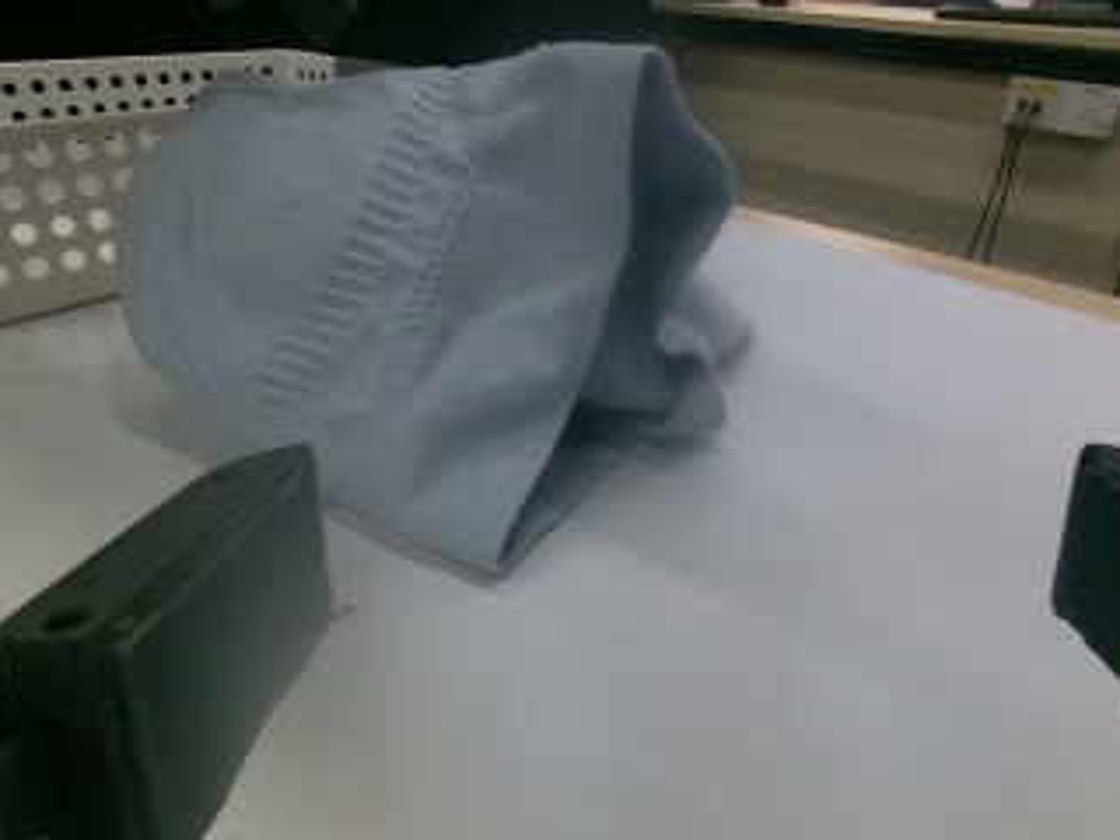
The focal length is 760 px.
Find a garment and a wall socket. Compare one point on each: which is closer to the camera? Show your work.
Garment: at (442, 264), depth ≈ 21.8 cm
Wall socket: at (1065, 106), depth ≈ 122.5 cm
Depths: 21.8 < 122.5
Closer: garment
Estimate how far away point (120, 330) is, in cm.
33.8
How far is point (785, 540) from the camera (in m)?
0.23
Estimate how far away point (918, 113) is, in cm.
136.8
